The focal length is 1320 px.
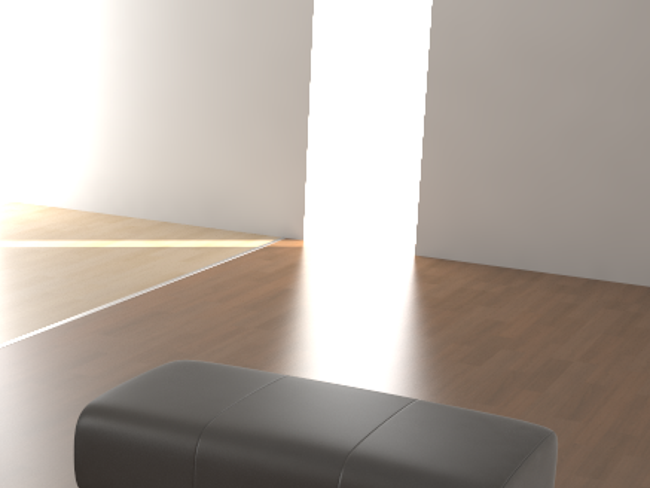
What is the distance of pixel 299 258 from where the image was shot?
24.3ft

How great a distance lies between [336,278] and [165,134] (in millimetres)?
1813

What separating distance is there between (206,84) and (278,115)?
518 mm

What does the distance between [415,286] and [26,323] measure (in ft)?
6.86

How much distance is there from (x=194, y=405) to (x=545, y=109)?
12.8ft

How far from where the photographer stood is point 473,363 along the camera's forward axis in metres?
5.57

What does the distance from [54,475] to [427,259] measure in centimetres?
375

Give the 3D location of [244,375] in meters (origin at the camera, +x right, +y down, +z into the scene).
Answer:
(-0.25, 0.41, 4.12)

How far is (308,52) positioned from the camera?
7.69 metres

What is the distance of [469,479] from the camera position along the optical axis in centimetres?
340

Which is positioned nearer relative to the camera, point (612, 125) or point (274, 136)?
point (612, 125)

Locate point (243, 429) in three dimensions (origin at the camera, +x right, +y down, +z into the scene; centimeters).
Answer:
(-23, 52, 366)

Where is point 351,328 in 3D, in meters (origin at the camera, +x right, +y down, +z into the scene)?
(0.12, 0.38, 6.03)

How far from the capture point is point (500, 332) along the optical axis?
608 cm

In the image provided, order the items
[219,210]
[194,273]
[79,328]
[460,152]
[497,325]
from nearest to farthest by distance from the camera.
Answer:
[79,328], [497,325], [194,273], [460,152], [219,210]

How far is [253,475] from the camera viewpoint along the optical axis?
141 inches

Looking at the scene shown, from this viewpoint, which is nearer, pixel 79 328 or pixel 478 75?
pixel 79 328

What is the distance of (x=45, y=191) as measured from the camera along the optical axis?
862 cm

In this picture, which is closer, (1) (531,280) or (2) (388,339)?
(2) (388,339)

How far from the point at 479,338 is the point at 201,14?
3.02 metres

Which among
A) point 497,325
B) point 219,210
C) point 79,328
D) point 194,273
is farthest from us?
point 219,210

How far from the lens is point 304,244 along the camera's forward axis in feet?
25.5

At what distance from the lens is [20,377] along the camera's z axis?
509 cm
